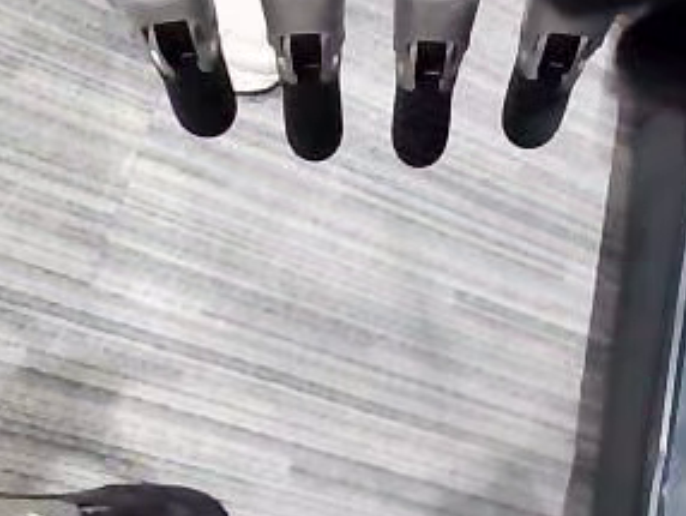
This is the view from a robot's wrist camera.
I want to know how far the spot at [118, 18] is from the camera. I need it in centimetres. 65.7
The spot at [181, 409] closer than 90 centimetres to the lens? yep
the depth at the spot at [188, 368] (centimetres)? 58.6
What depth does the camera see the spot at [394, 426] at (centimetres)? 61.5
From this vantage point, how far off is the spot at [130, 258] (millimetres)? 601
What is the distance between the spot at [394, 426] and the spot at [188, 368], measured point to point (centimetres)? 17.8
